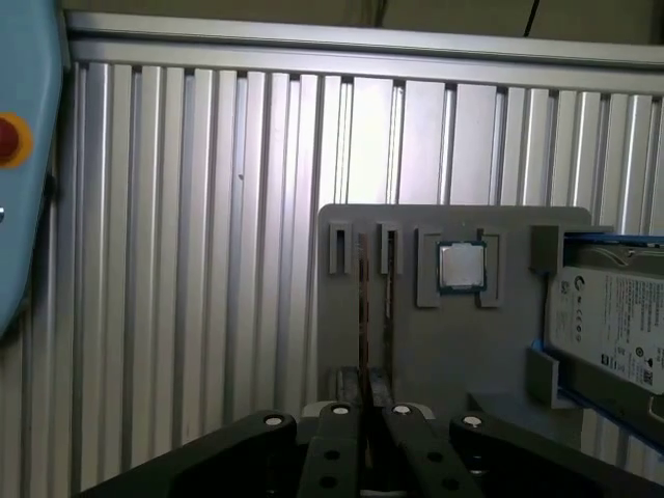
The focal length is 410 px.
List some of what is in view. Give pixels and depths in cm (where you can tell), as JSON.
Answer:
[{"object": "blue pendant", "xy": [27, 156], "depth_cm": 26.9}, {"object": "grey fixture", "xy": [416, 352], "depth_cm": 30.8}, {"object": "ram", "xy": [363, 311]}]

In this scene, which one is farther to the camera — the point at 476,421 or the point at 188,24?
the point at 188,24

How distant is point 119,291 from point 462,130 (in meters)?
0.287

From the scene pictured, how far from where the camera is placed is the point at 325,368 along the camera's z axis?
31.0cm

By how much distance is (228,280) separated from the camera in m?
0.311

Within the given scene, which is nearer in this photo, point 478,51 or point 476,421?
point 476,421

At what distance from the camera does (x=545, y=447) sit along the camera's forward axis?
0.303ft

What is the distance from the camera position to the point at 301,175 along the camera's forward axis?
0.307 m

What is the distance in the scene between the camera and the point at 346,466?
83 millimetres

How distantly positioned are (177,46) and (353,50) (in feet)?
0.431

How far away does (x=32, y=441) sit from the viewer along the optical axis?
319 millimetres

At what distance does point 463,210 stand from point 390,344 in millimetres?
113

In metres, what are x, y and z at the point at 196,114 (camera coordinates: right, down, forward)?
(-0.102, -0.104, 0.306)

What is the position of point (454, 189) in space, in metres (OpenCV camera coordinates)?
(0.091, -0.048, 0.307)

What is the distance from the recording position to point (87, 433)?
318 mm

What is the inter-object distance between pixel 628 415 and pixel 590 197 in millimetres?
161

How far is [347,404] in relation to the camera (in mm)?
121
